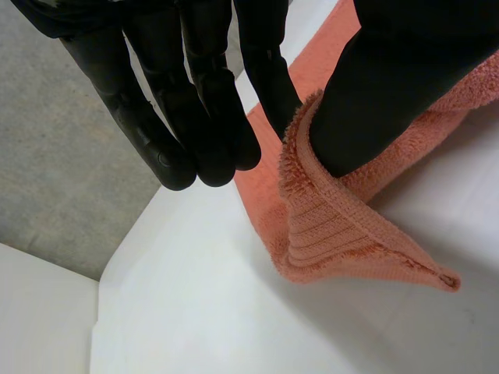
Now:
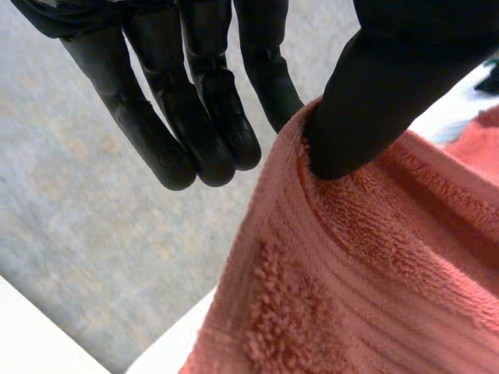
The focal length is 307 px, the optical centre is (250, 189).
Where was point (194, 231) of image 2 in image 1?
hidden
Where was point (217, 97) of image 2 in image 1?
moved
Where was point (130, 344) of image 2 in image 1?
[98, 245]
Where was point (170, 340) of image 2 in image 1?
[138, 228]
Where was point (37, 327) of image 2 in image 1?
out of view
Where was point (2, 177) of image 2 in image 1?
out of view
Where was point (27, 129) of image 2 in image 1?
out of view
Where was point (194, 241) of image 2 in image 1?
hidden
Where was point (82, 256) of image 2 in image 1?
out of view
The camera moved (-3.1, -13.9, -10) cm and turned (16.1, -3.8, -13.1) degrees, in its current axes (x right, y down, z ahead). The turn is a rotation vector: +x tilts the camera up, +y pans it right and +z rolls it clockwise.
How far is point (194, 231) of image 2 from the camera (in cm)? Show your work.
Same point in image 1: hidden, so can't triangulate
Depth by eye ≈ 71.0 cm
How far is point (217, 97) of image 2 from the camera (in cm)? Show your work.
Same point in image 1: it moved, so can't triangulate
Depth by eye ≈ 13.2 cm
